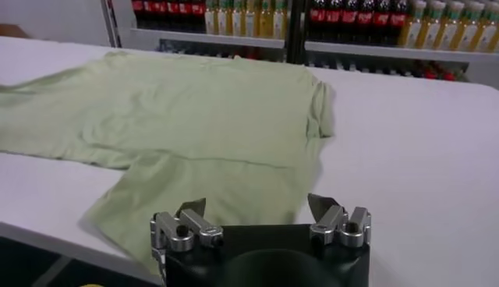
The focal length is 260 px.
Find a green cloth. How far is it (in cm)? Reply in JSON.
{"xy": [212, 125], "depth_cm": 40.5}
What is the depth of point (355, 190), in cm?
29.5
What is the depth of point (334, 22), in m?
1.239
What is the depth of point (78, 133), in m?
0.381
